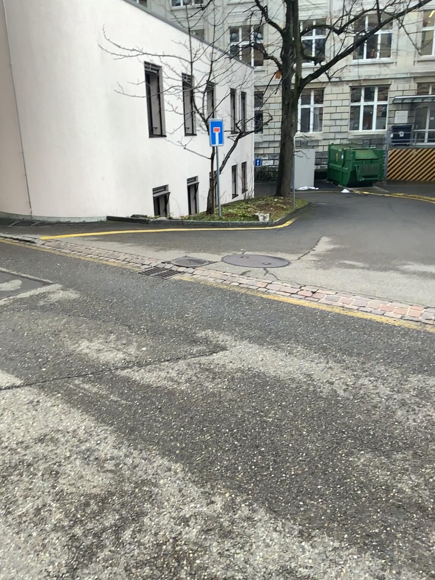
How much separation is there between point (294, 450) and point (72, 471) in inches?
45.5

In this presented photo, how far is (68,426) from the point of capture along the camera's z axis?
2.78 metres

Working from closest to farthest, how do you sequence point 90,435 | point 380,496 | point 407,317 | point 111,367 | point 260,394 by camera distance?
point 380,496
point 90,435
point 260,394
point 111,367
point 407,317

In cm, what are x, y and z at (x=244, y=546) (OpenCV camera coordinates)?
(12, 109, 200)

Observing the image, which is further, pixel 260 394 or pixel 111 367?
pixel 111 367

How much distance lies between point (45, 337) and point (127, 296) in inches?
45.7

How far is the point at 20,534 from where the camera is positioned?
2.04 m

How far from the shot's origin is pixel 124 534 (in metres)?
2.04

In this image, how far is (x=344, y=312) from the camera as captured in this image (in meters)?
4.59

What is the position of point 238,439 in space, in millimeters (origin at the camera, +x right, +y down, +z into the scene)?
(119, 868, 2686)

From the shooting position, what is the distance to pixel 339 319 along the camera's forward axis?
174 inches

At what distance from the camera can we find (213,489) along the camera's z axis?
2.30 meters

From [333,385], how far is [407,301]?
2.07 m

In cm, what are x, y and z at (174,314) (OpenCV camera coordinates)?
(-39, 29, 448)

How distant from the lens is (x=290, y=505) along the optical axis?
222 centimetres

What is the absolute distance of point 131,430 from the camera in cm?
274

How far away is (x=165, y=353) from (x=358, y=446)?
5.34ft

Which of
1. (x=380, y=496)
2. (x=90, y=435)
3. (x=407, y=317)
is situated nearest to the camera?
(x=380, y=496)

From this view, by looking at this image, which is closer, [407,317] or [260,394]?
[260,394]

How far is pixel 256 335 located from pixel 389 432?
1.51 meters

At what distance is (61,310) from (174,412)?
2037mm

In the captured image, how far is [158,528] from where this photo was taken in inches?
81.8
